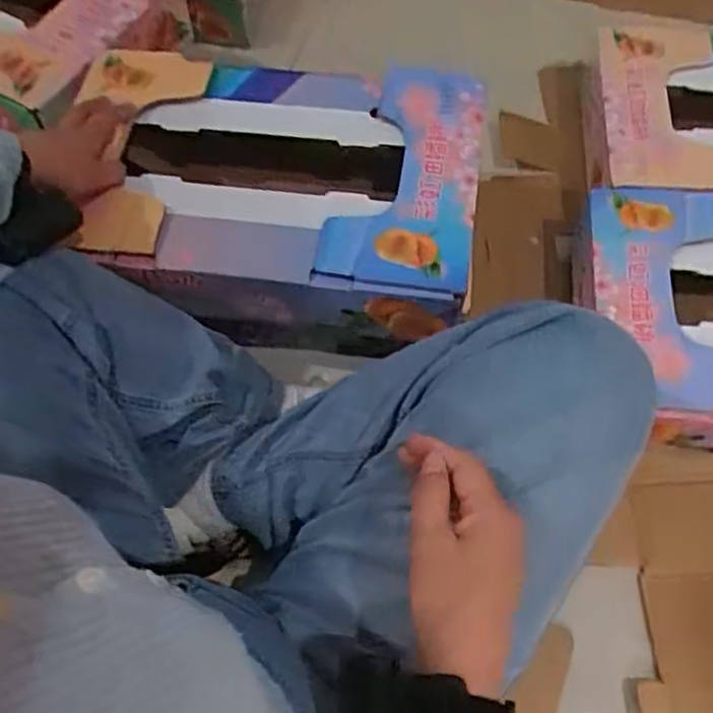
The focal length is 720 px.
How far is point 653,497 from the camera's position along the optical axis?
702 mm

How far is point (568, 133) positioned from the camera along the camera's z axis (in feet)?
2.782

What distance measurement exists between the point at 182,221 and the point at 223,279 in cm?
6.9

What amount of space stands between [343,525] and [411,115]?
0.398 m

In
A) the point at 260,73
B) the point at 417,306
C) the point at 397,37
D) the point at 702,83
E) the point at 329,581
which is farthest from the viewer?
the point at 397,37

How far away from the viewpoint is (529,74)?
0.997m

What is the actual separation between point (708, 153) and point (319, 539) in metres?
0.587

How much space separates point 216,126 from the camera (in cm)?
67.2

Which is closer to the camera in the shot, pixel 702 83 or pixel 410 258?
pixel 410 258

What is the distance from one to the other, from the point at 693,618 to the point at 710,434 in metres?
0.168

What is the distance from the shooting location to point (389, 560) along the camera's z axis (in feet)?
1.538

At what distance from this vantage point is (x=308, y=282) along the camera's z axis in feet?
2.006

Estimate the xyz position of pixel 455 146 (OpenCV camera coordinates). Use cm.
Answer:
(9.0, -19.0, 65.0)

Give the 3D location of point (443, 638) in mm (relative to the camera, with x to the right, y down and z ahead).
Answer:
(43, 140, 357)

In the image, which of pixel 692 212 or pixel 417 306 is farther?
pixel 692 212

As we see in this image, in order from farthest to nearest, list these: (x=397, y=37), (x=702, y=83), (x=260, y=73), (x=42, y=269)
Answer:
1. (x=397, y=37)
2. (x=702, y=83)
3. (x=260, y=73)
4. (x=42, y=269)

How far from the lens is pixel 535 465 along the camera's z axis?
0.440 meters

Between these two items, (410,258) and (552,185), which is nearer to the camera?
(410,258)

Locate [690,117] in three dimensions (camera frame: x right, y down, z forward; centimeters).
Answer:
(40.4, -28.9, 87.0)

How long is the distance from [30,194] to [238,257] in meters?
0.168

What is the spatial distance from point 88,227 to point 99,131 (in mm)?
96

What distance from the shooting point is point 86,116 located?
654mm

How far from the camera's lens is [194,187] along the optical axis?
0.642 m
